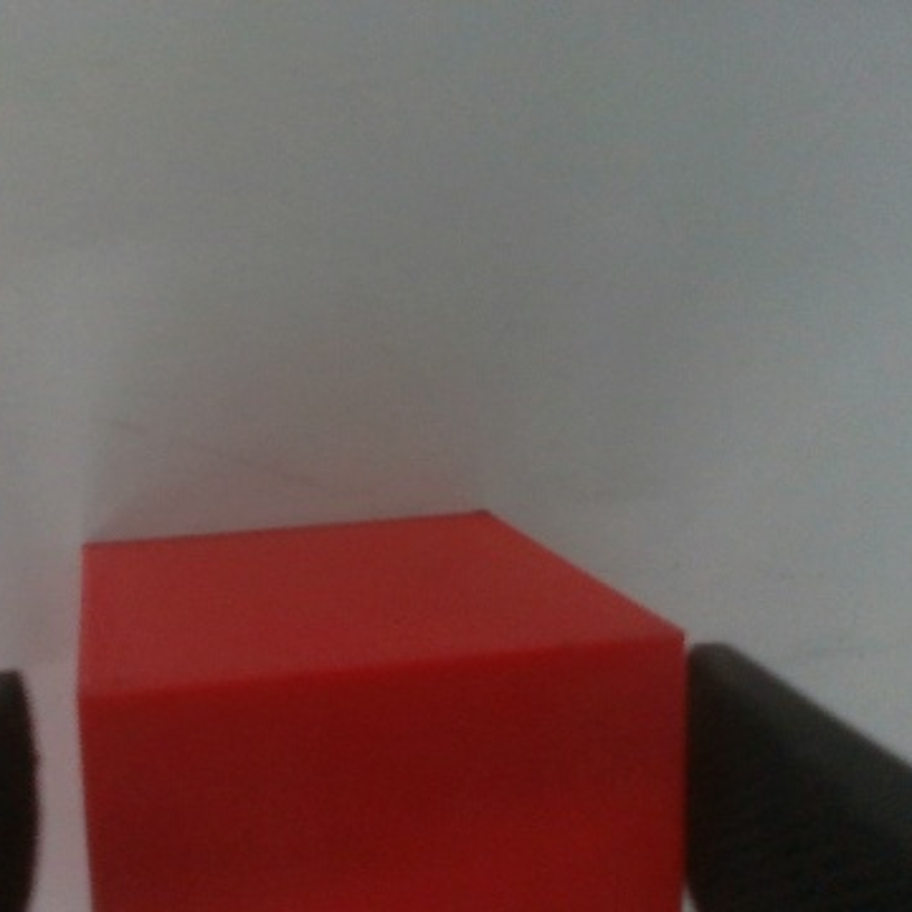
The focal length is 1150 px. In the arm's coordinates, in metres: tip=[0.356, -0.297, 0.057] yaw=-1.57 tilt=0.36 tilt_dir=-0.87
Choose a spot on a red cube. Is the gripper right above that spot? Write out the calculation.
Red cube: at (378, 710)
Going straight down, the gripper lands at: (366, 755)
Offset right in the image ≈ -0.004 m
Offset up in the image ≈ 0.012 m
Image right, in the arm's axes = (cos(yaw), sin(yaw)) = (cos(-1.57), sin(-1.57)) = (0.001, -1.000)
Image up, in the arm's axes = (-sin(yaw), cos(yaw)) = (1.000, 0.001)
Move = offset right × image right + offset up × image up = -0.004 × (0.001, -1.000) + 0.012 × (1.000, 0.001) = (0.012, 0.004) m
New position = tip + move = (0.356, -0.297) + (0.012, 0.004) = (0.368, -0.293) m
Distance to move = √(0.012² + 0.004²) = 0.013 m
Lined up (within 0.02 m)? 0.013 < 0.02, so yes
